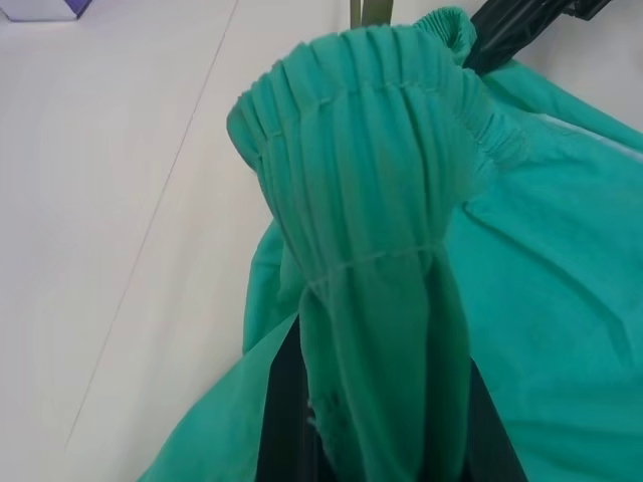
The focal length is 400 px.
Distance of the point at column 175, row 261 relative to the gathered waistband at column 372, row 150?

Straight line: 20.5 cm.

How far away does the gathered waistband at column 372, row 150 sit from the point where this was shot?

Depth: 6.2 cm.

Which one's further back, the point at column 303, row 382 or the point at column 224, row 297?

I'd go with the point at column 224, row 297.

